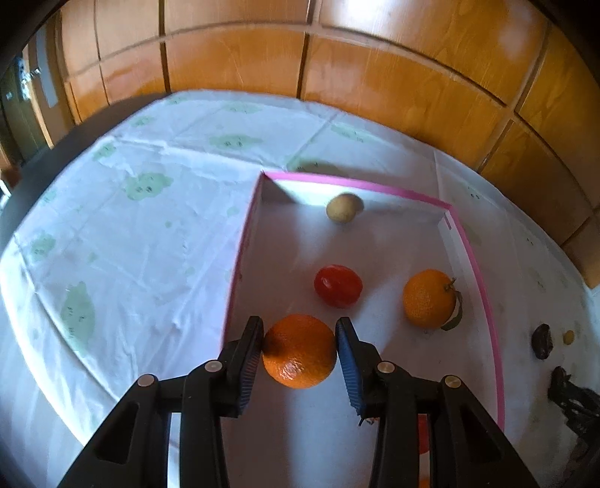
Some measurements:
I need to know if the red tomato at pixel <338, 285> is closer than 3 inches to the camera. no
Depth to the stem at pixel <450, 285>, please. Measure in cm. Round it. 13 centimeters
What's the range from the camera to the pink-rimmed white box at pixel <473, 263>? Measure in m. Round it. 0.16 meters
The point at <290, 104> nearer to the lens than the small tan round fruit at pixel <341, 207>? no
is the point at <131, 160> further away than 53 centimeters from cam no
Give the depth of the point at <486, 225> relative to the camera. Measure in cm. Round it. 24 centimeters
